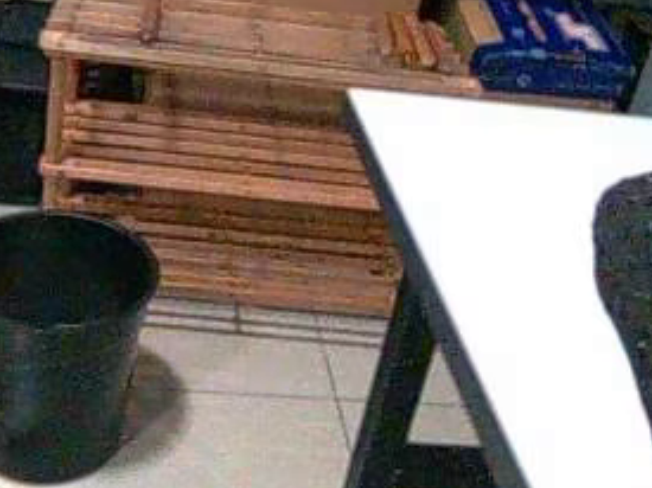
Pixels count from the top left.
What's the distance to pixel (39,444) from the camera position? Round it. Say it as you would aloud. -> one hundred twelve centimetres
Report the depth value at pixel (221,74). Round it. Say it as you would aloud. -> one hundred twenty-four centimetres
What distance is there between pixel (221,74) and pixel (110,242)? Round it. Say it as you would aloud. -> twenty-six centimetres
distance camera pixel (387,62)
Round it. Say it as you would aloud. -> one hundred thirty-three centimetres
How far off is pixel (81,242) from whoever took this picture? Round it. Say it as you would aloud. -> one hundred twenty-three centimetres
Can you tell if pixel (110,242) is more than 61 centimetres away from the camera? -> yes
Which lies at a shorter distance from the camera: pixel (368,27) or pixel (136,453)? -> pixel (136,453)
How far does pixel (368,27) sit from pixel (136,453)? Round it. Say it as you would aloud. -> seventy centimetres
